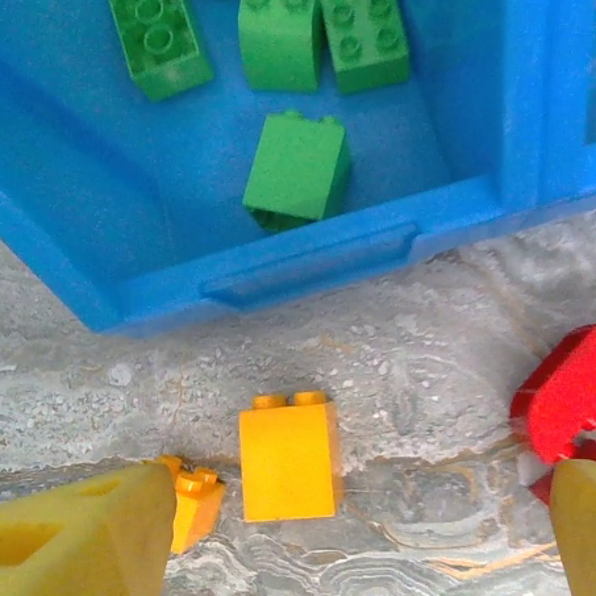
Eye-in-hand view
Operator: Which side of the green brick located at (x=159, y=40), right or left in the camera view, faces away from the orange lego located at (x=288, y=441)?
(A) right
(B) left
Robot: B
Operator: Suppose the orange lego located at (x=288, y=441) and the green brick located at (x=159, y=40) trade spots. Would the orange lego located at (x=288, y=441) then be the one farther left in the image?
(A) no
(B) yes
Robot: B
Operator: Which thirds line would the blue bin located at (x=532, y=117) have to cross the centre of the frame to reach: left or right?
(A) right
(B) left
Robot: B
